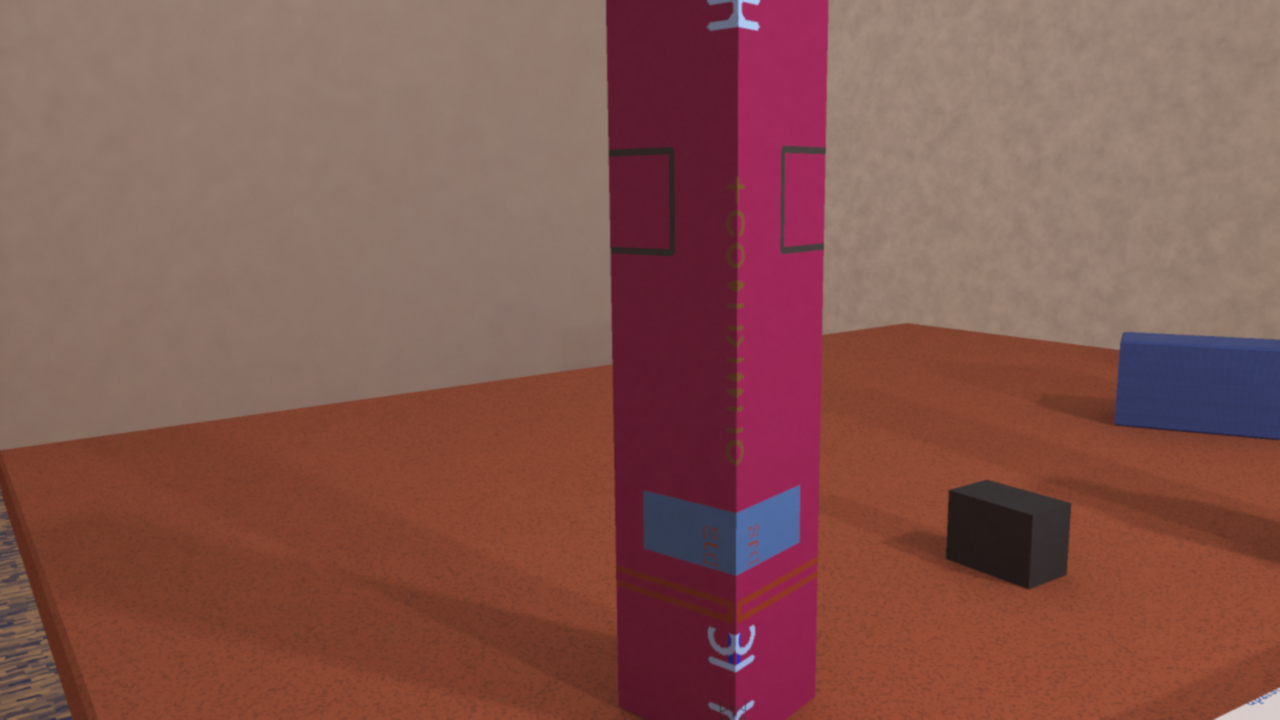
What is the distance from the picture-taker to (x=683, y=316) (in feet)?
0.813

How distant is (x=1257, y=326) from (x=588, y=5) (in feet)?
8.173

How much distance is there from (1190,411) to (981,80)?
10.019ft

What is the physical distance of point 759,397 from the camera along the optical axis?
0.814 ft

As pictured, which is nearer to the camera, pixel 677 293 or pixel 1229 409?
pixel 677 293

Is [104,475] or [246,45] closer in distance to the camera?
[104,475]

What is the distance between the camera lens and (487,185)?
11.672 ft

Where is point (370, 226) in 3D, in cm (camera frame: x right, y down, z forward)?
(-90.4, -44.8, 330.3)

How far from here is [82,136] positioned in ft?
9.017

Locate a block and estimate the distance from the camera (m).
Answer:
(1008,533), 0.367 m

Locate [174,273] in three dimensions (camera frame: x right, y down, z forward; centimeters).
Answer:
(-139.1, -25.8, 294.2)

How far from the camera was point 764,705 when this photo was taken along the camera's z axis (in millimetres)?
266

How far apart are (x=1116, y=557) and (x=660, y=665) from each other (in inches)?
8.72

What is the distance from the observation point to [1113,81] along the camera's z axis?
118.36 inches

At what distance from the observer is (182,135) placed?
9.539ft

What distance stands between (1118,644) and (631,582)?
0.167 meters

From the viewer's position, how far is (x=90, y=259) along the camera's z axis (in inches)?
110.22
